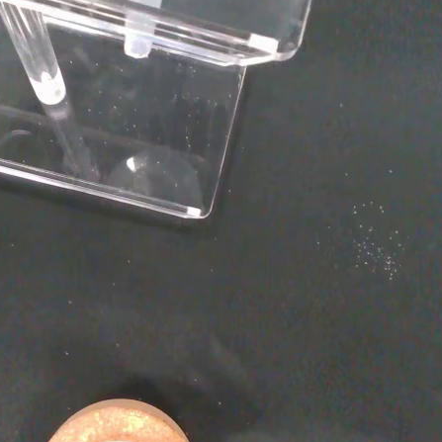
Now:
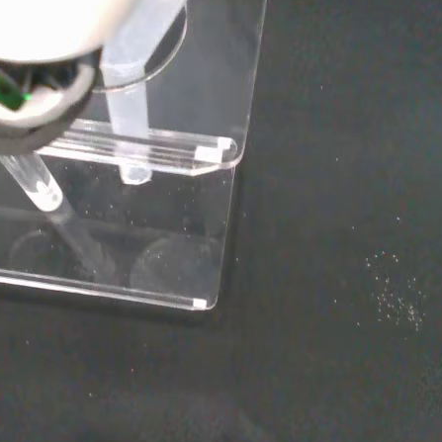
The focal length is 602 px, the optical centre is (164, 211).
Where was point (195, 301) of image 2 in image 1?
[189, 208]
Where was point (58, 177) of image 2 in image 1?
[64, 71]
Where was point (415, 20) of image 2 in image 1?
out of view
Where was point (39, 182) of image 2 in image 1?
[44, 73]
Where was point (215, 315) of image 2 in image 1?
[205, 227]
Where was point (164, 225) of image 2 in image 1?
[165, 134]
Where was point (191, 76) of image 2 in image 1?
out of view
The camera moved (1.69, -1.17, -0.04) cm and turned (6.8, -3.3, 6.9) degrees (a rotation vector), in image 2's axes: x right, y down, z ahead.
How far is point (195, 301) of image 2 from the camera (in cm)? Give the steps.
Same point in image 1: (189, 208)
Lens distortion: small
With the camera's turn undone = (189, 208) rotated by (-6.8, 3.3, -6.9) degrees = (228, 275)
Disparity in x = 228 - 195 = 33 px
Pixels from centre = 228 - 164 = 64 px
Depth = (focal length * move right - pixels from centre * move ahead) / disparity = (602 * 1.69 - 64 * (-0.04)) / 33 = (1017.38 - (-2.56)) / 33 = 1019.94 / 33 = 30.9 cm
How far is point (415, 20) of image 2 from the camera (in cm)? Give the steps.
Same point in image 1: out of view, so can't triangulate
Estimated depth ≈ 36.1 cm
